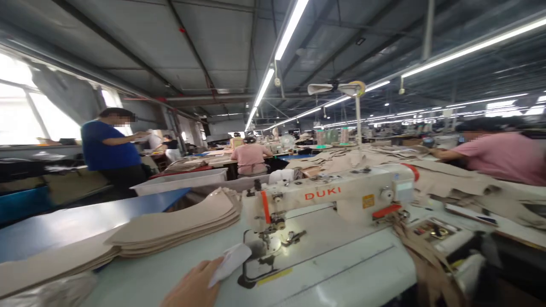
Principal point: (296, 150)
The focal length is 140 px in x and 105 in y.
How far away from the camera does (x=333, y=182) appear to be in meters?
0.387

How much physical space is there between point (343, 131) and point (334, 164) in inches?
19.31

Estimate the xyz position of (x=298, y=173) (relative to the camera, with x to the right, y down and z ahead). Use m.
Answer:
(0.015, 0.276, 1.269)

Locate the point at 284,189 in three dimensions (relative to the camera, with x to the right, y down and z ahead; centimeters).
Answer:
(-3.2, 13.3, 35.6)

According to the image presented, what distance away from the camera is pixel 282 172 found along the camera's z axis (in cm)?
125.3

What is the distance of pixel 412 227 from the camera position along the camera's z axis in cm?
41.6

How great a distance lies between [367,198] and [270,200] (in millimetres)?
293

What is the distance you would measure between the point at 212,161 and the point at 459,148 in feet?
8.924

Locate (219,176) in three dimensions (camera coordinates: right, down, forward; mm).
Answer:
(-771, 340, 1368)

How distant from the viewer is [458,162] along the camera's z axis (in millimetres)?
1399

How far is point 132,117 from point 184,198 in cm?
167.9

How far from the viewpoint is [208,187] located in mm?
1131

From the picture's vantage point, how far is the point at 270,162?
2242 millimetres

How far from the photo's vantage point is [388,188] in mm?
428

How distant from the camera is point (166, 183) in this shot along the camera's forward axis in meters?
1.155

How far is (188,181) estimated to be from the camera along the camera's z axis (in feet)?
3.828

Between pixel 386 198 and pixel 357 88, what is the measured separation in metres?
0.687

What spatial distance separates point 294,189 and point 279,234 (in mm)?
239
